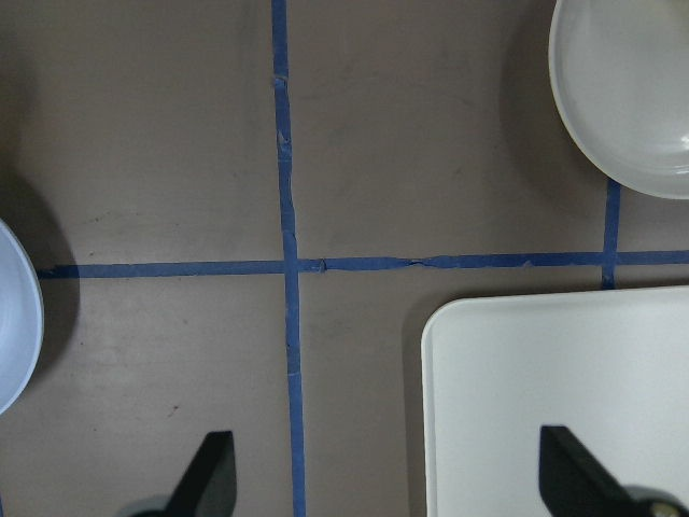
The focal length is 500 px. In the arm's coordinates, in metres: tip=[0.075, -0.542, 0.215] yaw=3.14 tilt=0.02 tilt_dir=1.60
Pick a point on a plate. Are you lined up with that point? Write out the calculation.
Plate: at (618, 53)
Where the gripper would land: (363, 305)
Offset right in the picture ≈ 0.179 m
Offset up in the picture ≈ 0.176 m
Picture right, in the arm's axes = (cos(yaw), sin(yaw)) = (cos(3.14), sin(3.14)) = (-1.000, 0.002)
Picture up, in the arm's axes = (-sin(yaw), cos(yaw)) = (-0.002, -1.000)
Move = offset right * picture right + offset up * picture up = 0.179 * (-1.000, 0.002) + 0.176 * (-0.002, -1.000) = (-0.179, -0.176) m
Target = tip + move = (0.075, -0.542) + (-0.179, -0.176) = (-0.104, -0.718) m
Length of the move = sqrt((-0.179)^2 + (-0.176)^2) = 0.251 m
Lined up (within 0.02 m)? 0.251 >= 0.02, so no
